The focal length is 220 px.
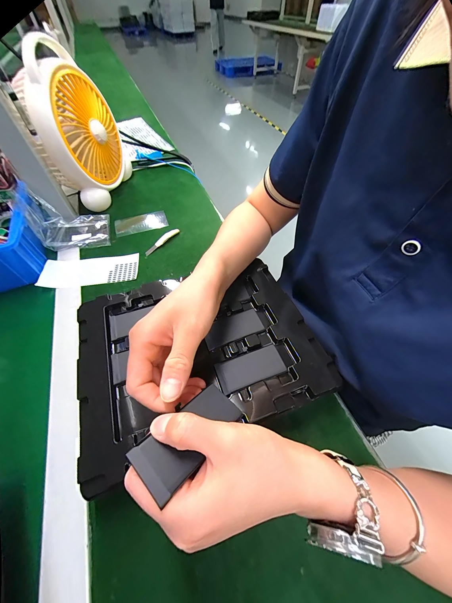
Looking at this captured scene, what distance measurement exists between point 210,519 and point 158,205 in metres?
0.550

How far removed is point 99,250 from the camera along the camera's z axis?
1.418 feet

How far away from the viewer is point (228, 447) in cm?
13.7

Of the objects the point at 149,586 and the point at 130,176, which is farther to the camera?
the point at 130,176

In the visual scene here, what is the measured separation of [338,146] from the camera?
8.46 inches

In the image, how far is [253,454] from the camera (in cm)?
14.0

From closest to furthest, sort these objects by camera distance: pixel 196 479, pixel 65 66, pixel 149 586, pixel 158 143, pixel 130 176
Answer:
pixel 196 479, pixel 149 586, pixel 65 66, pixel 130 176, pixel 158 143

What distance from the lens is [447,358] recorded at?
6.42 inches

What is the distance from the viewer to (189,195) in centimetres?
54.2

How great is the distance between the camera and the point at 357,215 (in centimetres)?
21.0

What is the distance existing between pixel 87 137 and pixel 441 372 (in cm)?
62.8

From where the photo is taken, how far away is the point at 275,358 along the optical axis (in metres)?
0.262

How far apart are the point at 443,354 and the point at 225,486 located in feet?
0.586

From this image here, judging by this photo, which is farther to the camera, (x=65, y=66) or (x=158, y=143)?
(x=158, y=143)

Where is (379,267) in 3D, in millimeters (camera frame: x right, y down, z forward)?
(137, -30, 199)

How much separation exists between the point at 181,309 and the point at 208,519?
13.7 cm

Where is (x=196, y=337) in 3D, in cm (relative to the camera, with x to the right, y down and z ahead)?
(-2.4, 3.0, 18.6)

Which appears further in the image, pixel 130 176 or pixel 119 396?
pixel 130 176

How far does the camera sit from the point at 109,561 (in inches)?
7.96

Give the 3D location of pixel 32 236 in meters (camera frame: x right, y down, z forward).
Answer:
(-0.331, -0.111, 0.381)

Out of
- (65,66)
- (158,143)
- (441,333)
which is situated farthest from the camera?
(158,143)

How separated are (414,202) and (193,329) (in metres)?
0.193
